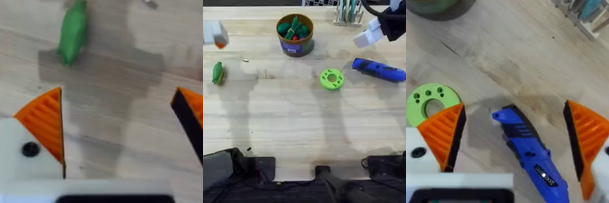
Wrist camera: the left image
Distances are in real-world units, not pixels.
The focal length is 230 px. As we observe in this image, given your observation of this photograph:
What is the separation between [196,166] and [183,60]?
178 millimetres

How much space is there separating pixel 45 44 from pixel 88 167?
0.22 meters

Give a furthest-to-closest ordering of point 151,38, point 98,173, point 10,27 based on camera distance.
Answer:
1. point 98,173
2. point 151,38
3. point 10,27

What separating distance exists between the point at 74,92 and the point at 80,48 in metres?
0.07

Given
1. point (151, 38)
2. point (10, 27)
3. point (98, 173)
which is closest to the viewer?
point (10, 27)

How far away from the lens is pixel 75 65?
36.2cm

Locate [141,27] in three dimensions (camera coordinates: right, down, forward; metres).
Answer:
(0.059, -0.111, 0.368)

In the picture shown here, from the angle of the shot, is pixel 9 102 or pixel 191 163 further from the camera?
pixel 191 163

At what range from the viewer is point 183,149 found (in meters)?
0.41

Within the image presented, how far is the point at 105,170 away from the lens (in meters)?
0.41

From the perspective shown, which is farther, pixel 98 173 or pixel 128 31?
pixel 98 173

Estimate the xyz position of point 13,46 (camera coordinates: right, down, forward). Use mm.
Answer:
(-135, -85, 343)

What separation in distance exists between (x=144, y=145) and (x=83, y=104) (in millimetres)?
123

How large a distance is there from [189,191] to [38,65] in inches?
13.04

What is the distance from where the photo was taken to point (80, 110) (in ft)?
1.24

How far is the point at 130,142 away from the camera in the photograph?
40.1cm

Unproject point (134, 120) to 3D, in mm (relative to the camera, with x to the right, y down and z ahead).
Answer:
(52, 30, 393)

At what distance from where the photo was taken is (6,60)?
1.134ft

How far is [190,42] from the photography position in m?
0.38

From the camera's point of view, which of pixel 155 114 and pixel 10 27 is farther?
pixel 155 114

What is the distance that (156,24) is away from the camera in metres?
0.37

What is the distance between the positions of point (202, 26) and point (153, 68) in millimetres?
93

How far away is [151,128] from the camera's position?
400 millimetres
